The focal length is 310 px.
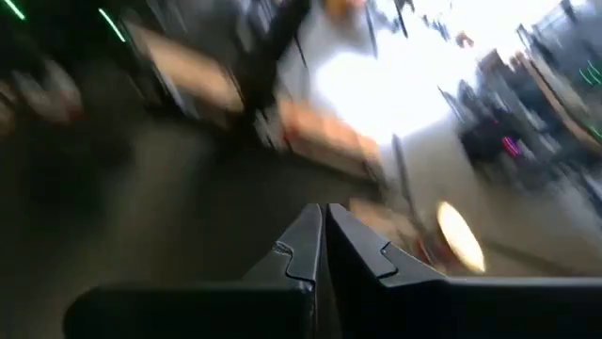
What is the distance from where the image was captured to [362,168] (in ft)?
2.664

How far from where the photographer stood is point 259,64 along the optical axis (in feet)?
1.805

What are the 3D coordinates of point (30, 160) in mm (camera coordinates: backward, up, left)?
(-446, 14, 399)

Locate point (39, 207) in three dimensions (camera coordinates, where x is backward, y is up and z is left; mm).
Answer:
(-419, -52, 362)

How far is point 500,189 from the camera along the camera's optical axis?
291.1 centimetres

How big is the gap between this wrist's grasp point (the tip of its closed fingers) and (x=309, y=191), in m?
0.573

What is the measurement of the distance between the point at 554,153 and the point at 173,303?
149.97 inches

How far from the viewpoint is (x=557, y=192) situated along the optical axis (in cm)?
302.4

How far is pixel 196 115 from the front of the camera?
0.622 m

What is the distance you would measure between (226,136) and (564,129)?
139.84 inches

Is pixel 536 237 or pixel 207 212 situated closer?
pixel 207 212

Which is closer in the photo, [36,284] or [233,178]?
[36,284]

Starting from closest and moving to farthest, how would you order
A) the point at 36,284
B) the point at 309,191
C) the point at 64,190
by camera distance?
the point at 36,284
the point at 64,190
the point at 309,191

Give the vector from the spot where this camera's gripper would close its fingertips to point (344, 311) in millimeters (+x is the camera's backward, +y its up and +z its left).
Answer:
(28, -19, -1)

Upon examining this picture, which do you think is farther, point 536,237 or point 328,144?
point 536,237

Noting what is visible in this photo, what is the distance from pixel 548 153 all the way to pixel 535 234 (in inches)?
32.72

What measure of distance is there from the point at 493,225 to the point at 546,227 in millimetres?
942

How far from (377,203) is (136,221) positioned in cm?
53.7

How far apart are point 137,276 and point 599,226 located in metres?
4.078

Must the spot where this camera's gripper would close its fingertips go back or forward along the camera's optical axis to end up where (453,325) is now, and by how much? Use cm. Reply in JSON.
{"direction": "back", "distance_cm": 7.3}

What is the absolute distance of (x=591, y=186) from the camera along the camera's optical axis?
2.815 meters

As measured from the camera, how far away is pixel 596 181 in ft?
9.123

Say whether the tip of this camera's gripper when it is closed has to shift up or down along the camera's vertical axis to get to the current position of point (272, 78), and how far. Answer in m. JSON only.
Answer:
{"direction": "up", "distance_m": 0.186}

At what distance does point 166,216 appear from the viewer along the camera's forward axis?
0.498 meters

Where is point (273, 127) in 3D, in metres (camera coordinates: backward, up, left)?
(-0.656, 0.091, 0.059)

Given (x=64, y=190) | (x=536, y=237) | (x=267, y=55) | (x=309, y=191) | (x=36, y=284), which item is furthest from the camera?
(x=536, y=237)

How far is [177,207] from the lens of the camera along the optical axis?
515 millimetres
